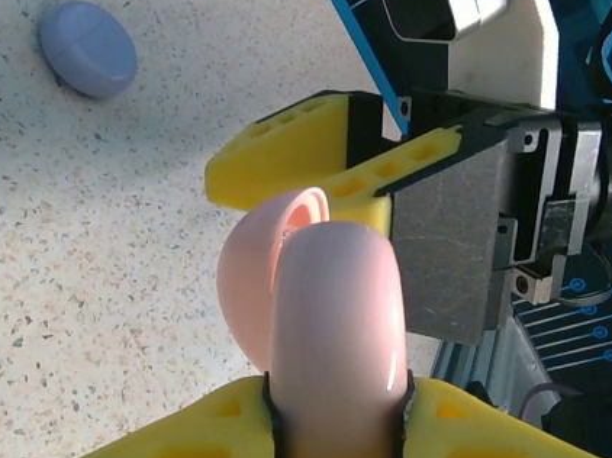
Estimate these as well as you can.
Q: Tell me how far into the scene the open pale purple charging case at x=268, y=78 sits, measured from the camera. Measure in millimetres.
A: I don't see the open pale purple charging case anywhere in the frame.
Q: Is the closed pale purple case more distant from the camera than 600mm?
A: No.
